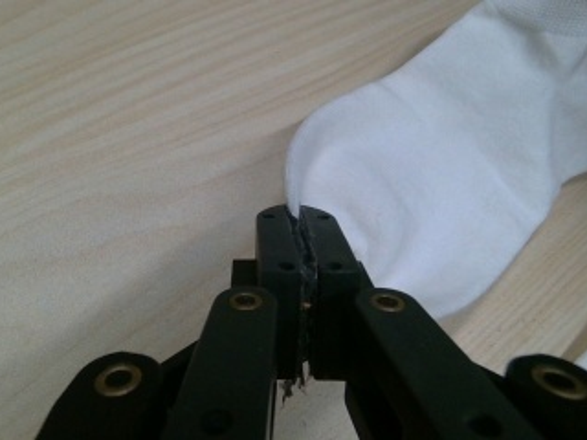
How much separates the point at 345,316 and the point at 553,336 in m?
0.11

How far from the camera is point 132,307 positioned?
4.59 inches

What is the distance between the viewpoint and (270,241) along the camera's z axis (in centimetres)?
8.6

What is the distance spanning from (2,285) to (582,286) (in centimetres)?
20.3

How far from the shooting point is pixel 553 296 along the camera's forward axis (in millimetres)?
157

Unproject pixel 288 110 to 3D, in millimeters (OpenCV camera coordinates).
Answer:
(-2, -44, 161)

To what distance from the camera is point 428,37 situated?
0.20 meters

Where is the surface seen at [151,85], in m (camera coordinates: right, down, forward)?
(-0.055, -0.052, 0.150)

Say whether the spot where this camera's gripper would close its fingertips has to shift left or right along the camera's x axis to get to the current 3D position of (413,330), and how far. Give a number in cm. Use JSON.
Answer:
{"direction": "right", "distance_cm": 2.0}

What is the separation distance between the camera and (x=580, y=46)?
17.0 centimetres

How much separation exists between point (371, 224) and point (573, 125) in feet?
0.38

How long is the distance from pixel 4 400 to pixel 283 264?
87 millimetres

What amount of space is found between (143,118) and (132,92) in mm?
12

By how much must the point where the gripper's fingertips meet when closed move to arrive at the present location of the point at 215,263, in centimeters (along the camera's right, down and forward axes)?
(-2.5, 0.7, 1.5)

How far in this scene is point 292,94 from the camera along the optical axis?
6.52 inches

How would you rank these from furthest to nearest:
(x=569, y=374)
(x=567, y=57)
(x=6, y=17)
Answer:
1. (x=567, y=57)
2. (x=6, y=17)
3. (x=569, y=374)

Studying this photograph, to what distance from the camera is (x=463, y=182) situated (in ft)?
0.52

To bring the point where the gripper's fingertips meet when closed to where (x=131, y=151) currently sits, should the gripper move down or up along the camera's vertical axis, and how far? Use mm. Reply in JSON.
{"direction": "up", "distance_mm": 32}

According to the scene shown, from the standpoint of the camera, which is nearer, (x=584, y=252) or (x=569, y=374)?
(x=569, y=374)

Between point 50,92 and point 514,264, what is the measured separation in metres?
0.18

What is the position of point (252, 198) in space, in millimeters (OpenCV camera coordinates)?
(-15, -8, 142)

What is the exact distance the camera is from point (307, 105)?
165mm

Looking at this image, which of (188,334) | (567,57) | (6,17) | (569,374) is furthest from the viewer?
(567,57)

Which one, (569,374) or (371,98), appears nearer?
(569,374)

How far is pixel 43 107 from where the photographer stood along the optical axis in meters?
0.14

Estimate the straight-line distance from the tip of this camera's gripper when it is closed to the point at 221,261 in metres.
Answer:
0.03

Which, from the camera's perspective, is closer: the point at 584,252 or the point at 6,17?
the point at 6,17
